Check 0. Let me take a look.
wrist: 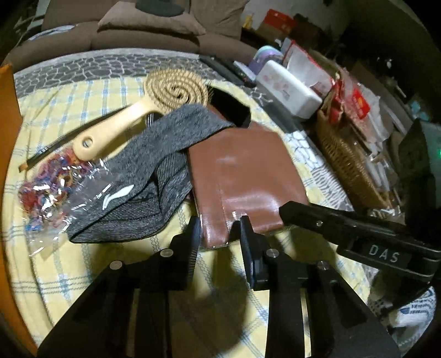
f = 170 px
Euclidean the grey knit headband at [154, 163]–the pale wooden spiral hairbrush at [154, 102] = 7 cm
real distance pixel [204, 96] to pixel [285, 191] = 16 cm
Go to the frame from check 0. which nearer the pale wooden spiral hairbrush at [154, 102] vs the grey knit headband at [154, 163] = the grey knit headband
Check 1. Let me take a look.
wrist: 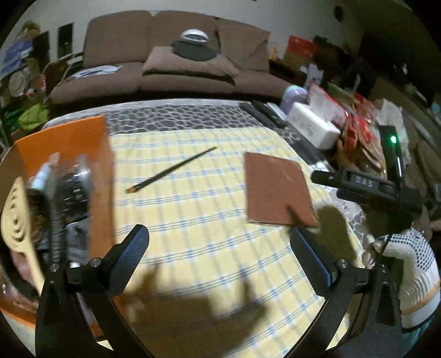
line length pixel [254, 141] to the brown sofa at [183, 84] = 67 cm
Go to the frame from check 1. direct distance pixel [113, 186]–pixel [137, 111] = 28 cm
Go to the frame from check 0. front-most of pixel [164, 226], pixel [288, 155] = pixel [164, 226]
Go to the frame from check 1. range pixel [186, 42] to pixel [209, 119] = 71 cm
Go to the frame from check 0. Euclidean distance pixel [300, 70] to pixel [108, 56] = 48 cm
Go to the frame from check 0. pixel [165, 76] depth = 18 cm
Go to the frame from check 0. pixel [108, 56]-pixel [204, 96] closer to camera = pixel [204, 96]
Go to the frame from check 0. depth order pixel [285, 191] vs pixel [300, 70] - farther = pixel [300, 70]
